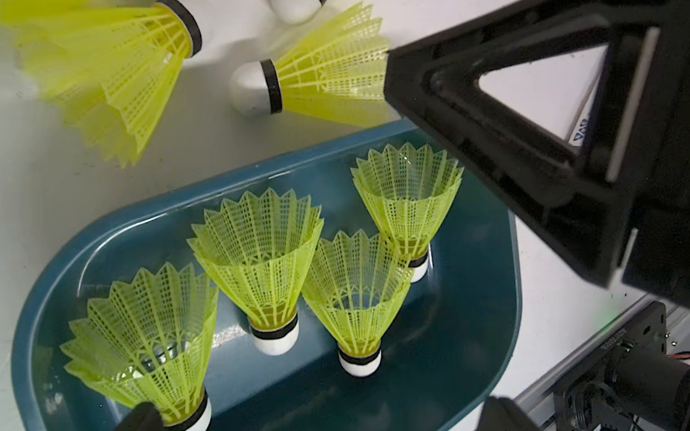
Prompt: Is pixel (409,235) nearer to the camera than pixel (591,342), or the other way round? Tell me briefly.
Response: Pixel (409,235) is closer.

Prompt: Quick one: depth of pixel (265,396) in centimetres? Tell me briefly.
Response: It's roughly 25.9 centimetres from the lens.

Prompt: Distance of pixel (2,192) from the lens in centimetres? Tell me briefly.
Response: 17.6 centimetres.

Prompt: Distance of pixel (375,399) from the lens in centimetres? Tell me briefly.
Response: Maybe 27.1 centimetres.

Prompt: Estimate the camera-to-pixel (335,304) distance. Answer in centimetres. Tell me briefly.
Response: I'd estimate 23.5 centimetres.

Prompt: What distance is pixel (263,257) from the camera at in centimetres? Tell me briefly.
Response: It's 19.4 centimetres away.

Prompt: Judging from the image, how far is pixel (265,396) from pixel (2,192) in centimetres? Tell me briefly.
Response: Straight line: 16.7 centimetres.

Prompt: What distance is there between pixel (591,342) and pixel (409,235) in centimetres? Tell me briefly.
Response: Around 31.5 centimetres, point to point.

